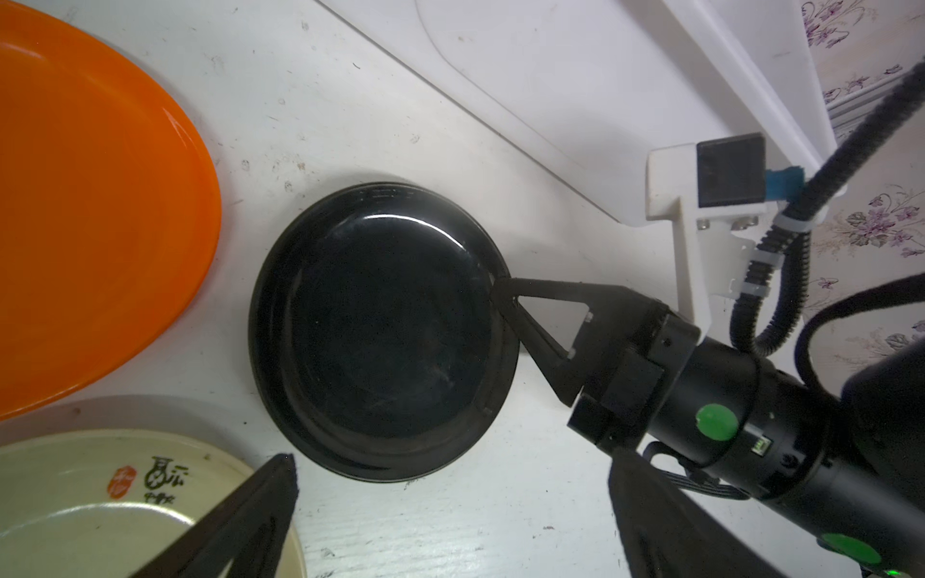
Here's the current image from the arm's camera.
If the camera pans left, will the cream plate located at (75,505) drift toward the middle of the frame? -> Yes.
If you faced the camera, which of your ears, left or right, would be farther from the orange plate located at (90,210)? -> Left.
